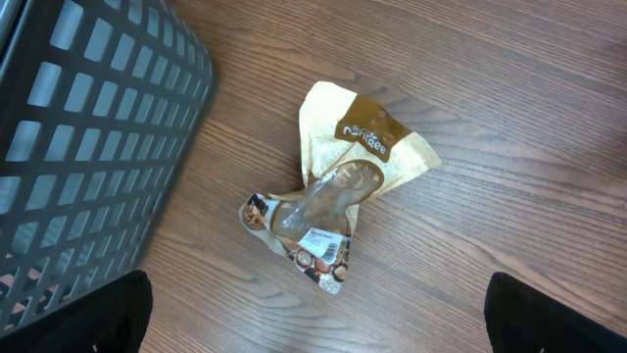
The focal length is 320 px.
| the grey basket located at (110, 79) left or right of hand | left |
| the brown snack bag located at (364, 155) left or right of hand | right |
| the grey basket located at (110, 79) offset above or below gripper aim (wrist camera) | up: 3.4cm |
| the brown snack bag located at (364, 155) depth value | 32.5cm |
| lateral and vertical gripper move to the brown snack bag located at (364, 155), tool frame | right: 5.1cm / down: 5.0cm |
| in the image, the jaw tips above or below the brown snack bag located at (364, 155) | below |
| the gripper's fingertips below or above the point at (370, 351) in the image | above |
